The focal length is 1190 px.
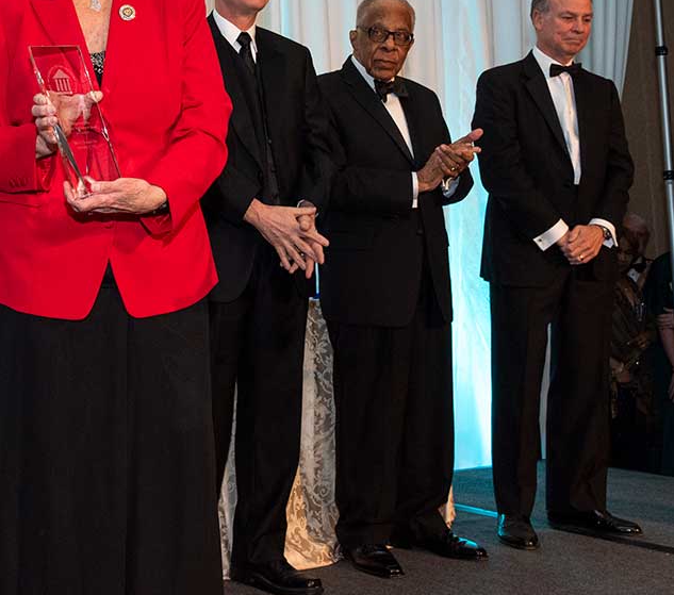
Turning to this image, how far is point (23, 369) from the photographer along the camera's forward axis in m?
2.04

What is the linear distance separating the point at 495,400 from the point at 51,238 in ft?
7.16

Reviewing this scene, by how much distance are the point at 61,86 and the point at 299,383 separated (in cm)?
162

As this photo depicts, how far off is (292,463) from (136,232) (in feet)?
4.74

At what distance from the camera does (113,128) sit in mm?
2042

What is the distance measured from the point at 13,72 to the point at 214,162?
15.2 inches

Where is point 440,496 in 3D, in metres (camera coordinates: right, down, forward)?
(0.32, 0.62, 3.76)

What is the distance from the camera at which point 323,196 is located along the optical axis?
327 cm

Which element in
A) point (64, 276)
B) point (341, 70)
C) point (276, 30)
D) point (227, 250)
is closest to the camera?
point (64, 276)

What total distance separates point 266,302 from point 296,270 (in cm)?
13

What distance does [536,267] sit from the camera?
3.83 meters

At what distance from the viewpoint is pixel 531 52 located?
4101 mm

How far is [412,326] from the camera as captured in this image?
3.68 meters

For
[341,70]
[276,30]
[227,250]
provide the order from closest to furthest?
[227,250], [341,70], [276,30]

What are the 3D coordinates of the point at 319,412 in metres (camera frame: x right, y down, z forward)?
(-0.05, 0.36, 3.73)

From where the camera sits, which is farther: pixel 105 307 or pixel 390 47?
pixel 390 47

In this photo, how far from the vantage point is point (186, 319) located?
6.87 ft

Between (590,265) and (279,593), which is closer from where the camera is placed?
(279,593)

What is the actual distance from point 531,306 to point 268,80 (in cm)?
117

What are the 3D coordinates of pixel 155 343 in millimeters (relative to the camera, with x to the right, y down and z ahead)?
(-311, 78, 2051)

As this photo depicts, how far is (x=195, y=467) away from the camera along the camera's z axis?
2.07m

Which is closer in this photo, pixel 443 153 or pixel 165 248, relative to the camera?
pixel 165 248

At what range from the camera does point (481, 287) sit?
5.68 metres
